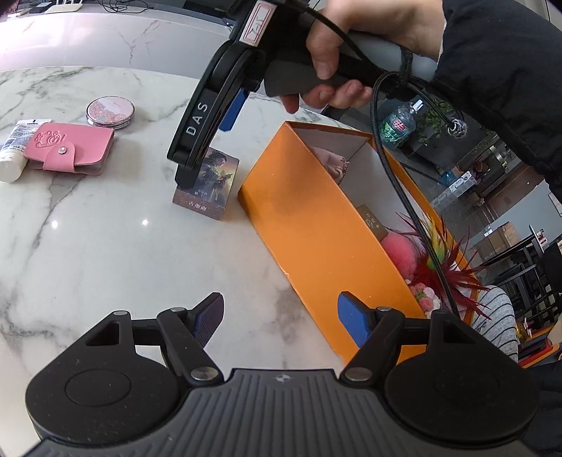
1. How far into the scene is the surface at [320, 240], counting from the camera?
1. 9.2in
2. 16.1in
1
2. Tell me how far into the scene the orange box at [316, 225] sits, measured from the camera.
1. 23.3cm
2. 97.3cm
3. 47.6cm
1
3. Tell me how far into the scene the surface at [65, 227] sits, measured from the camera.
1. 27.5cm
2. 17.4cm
2
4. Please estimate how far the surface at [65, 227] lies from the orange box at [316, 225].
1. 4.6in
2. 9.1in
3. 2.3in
2
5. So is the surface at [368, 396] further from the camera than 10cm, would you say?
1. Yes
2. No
2
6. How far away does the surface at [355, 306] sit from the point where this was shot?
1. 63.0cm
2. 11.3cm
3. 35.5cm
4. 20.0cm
2
